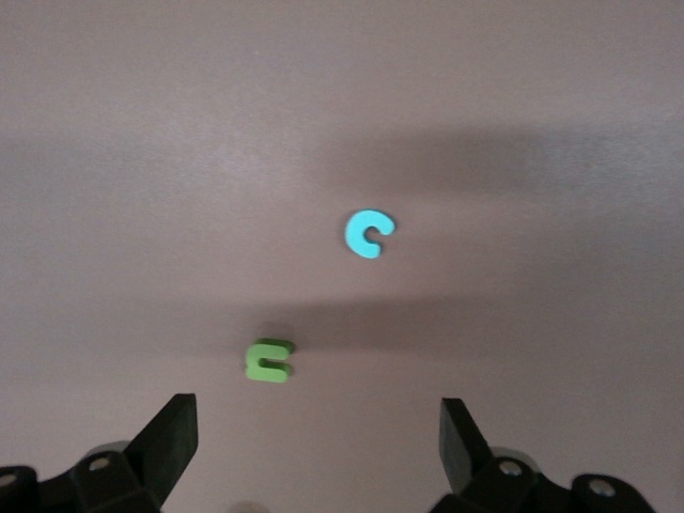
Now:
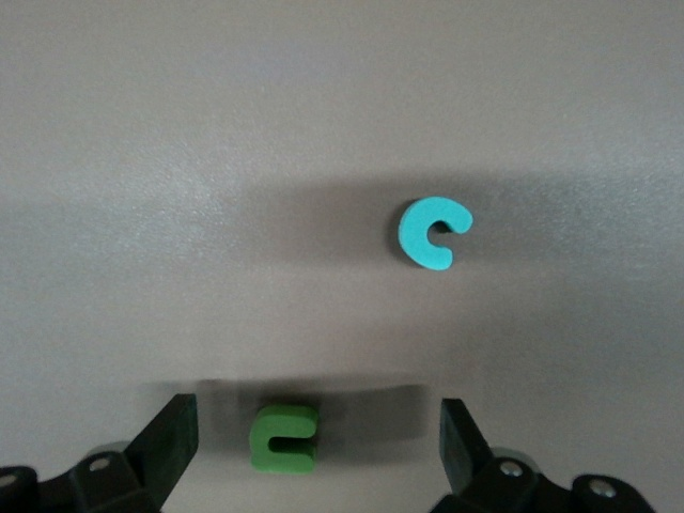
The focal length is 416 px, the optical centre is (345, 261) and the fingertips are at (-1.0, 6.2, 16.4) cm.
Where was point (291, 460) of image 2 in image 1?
[273, 372]
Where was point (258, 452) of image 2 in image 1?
[250, 366]
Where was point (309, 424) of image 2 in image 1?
[285, 351]
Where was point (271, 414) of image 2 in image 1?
[259, 343]
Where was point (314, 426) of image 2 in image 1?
[288, 352]
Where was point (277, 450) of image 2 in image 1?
[263, 366]
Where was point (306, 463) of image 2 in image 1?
[282, 375]
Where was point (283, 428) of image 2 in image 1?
[267, 352]
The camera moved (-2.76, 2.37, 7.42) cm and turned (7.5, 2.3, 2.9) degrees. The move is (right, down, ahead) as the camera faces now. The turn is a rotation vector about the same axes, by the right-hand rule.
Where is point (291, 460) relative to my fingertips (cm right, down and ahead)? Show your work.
Same point in image 1: (273, 372)
Lens distortion: small
With the camera's turn undone = (273, 372) rotated by (-7.5, -2.3, -2.9) degrees = (259, 438)
Parallax in x = 259 - 291 = -32 px
Pixels from centre = 259 - 345 = -86 px
Depth = (focal length * move right - pixels from centre * move ahead) / parallax = (416 * (-2.76) - (-86) * 7.42) / (-32) = (-1148.16 - (-638.12)) / (-32) = -510.04 / (-32) = 15.9 cm
Right of the camera = (x - centre x) * depth / focal length = (291 - 345) * 15.9 / 416 = -2.1 cm
Down from the camera = (y - centre y) * depth / focal length = (460 - 261) * 15.9 / 416 = 7.6 cm
From the fingertips = (right, down, depth) - fingertips = (-2.1, 7.6, 15.9) - (-1.0, 6.2, 16.4) = (-1.1, 1.4, -0.5) cm
Between the fingers? maybe
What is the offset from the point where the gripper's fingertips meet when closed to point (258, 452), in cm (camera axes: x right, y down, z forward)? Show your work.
Same point in image 1: (250, 366)
Lens distortion: small
With the camera's turn undone = (250, 366) rotated by (-7.5, -2.3, -2.9) degrees = (235, 433)
Parallax in x = 235 - 258 = -23 px
Pixels from centre = 235 - 345 = -110 px
Depth = (focal length * move right - pixels from centre * move ahead) / parallax = (416 * (-2.76) - (-110) * 7.42) / (-23) = (-1148.16 - (-816.2)) / (-23) = -331.96 / (-23) = 14.4 cm
Right of the camera = (x - centre x) * depth / focal length = (258 - 345) * 14.4 / 416 = -3.0 cm
Down from the camera = (y - centre y) * depth / focal length = (452 - 261) * 14.4 / 416 = 6.6 cm
From the fingertips = (right, down, depth) - fingertips = (-3.0, 6.6, 14.4) - (-1.0, 6.2, 16.4) = (-2.0, 0.4, -2.0) cm
Between the fingers? maybe
